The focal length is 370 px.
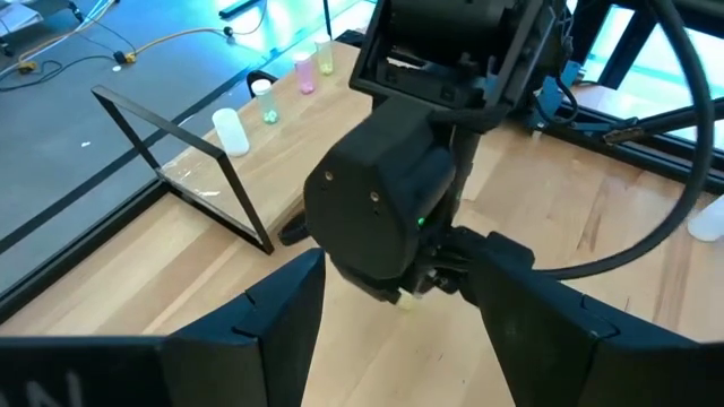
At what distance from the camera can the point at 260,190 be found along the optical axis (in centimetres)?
47.5

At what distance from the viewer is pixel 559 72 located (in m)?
0.55

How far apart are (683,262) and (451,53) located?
453 mm

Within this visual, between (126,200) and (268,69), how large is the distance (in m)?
1.94

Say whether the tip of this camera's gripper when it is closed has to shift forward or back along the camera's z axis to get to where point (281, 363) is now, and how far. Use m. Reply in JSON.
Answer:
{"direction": "back", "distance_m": 0.036}

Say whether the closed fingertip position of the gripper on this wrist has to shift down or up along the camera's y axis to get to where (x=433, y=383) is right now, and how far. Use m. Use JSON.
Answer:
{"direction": "down", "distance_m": 0.161}

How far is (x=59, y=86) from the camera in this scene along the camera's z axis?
2.20 m

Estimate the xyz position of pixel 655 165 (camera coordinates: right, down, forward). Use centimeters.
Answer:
(41.7, -5.9, 52.1)

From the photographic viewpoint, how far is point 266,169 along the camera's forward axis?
19.59 inches

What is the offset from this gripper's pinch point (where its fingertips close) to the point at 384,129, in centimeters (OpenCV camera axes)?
(-0.2, -5.5, 5.9)

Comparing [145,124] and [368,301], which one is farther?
[145,124]

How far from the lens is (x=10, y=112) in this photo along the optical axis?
2.06 metres

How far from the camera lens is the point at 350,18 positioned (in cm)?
264.0

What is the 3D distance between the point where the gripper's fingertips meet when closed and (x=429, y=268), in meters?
0.16

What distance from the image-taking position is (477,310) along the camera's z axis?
41.4 centimetres

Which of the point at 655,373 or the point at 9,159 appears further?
the point at 9,159

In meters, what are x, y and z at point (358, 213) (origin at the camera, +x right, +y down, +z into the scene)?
(-0.004, 0.003, 0.175)

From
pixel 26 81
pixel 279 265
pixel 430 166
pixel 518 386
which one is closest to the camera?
pixel 518 386

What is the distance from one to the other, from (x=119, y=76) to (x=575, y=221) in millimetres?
2649

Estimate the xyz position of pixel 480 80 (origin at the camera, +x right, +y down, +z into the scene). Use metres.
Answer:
(0.058, -0.064, 0.185)

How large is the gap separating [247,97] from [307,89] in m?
1.64

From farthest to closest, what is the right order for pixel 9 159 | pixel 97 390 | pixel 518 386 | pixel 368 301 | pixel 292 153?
pixel 9 159 → pixel 292 153 → pixel 368 301 → pixel 518 386 → pixel 97 390

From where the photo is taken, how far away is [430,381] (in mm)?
371

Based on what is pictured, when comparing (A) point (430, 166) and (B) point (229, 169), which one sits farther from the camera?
(B) point (229, 169)

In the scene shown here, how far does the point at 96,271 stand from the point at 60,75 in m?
2.57

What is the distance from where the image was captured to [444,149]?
189 mm

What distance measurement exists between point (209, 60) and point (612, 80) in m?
2.20
